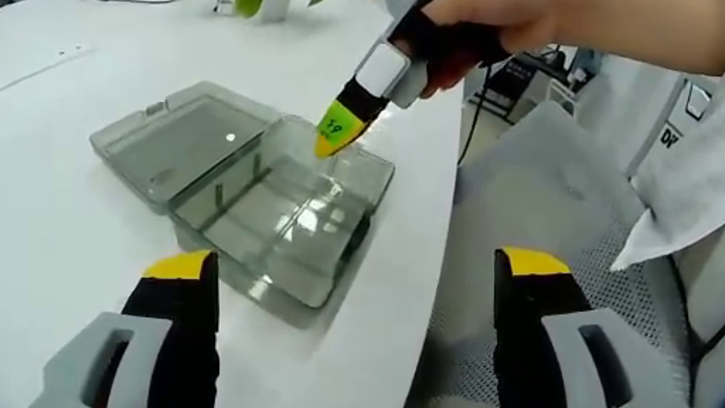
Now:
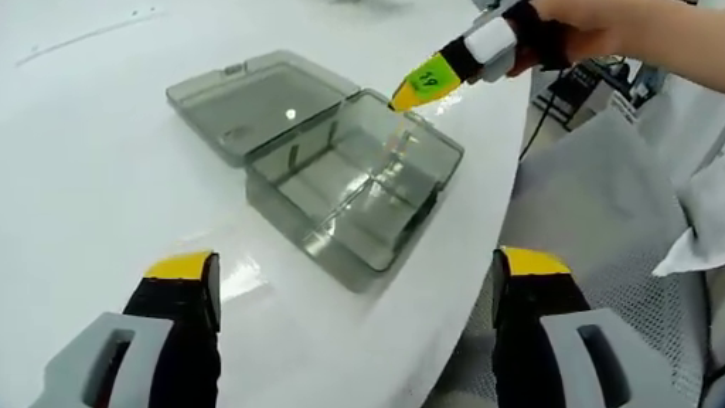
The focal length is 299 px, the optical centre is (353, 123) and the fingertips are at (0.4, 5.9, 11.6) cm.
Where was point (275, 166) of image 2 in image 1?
[200, 210]
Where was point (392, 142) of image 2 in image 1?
[321, 166]
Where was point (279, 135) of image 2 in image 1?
[203, 175]
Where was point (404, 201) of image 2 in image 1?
[339, 227]
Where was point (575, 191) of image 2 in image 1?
[520, 190]
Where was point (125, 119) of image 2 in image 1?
[54, 171]
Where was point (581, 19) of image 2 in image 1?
[498, 14]
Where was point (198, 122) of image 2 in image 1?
[123, 169]
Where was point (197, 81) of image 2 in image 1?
[120, 125]
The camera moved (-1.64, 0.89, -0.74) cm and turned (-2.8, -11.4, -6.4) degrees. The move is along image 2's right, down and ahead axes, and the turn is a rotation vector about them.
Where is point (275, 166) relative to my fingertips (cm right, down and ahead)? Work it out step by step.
In image 1: (200, 210)
Lens distortion: too large to triangulate
Depth ≈ 22.2 cm
Right of the camera ≈ -6.0 cm
Down from the camera ≈ 3.3 cm
Offset = (right, down, depth) − fingertips = (-6.0, 3.3, 22.2) − (0.4, 5.9, 11.6) = (-6.4, -2.6, 10.6) cm
Would the fingertips close on that exact spot? no
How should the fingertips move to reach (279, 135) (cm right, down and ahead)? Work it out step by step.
In image 1: (203, 175)
Lens distortion: too large to triangulate
Depth ≈ 21.9 cm
Right of the camera = (x − centre x) × depth ÷ focal length = (279 − 353) × 21.9 ÷ 299 = -5.4 cm
Down from the camera = (y − centre y) × depth ÷ focal length = (135 − 123) × 21.9 ÷ 299 = 0.9 cm
Offset = (right, down, depth) − fingertips = (-5.4, 0.9, 21.9) − (0.4, 5.9, 11.6) = (-5.8, -5.0, 10.3) cm
Would the fingertips close on that exact spot? no
